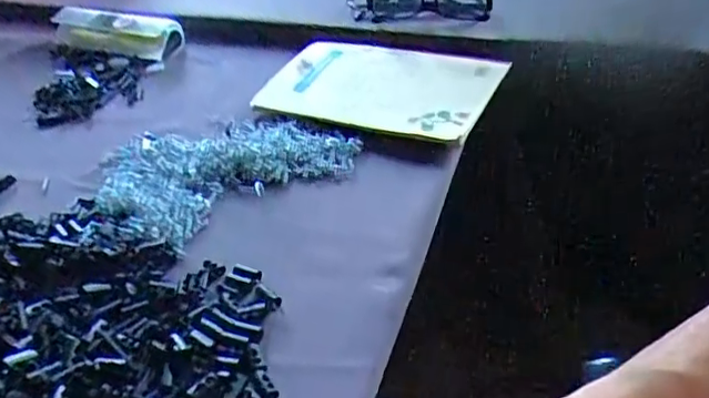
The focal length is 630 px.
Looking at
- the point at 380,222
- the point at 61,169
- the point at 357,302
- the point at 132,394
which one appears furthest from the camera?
the point at 61,169

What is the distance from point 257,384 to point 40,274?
0.187 m

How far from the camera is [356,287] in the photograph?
425 millimetres

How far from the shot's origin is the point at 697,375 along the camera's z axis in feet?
0.880

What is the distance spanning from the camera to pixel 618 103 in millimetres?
581

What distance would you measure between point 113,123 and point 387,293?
1.143 ft

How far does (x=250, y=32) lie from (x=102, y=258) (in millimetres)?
368

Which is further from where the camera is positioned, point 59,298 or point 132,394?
point 59,298

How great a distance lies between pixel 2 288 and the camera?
44.2 centimetres

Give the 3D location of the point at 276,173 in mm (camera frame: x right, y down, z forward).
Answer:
(-62, -21, 515)

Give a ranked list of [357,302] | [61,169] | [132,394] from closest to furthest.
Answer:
[132,394]
[357,302]
[61,169]

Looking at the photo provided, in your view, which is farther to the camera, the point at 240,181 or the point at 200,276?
the point at 240,181

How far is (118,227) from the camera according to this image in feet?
1.582

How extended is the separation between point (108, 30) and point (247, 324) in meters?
0.475

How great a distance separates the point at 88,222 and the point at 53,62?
1.052ft

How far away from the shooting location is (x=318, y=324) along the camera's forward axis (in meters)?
0.403

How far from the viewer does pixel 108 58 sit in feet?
2.367

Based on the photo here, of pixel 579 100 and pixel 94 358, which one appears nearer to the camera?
pixel 94 358

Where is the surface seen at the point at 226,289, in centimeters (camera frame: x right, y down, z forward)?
(-8.3, 5.9, 42.4)

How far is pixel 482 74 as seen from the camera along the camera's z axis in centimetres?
58.7

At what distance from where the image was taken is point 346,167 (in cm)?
51.2

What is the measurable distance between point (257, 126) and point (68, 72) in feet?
0.886

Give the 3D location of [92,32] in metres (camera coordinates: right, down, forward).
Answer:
(-0.293, -0.189, 0.737)
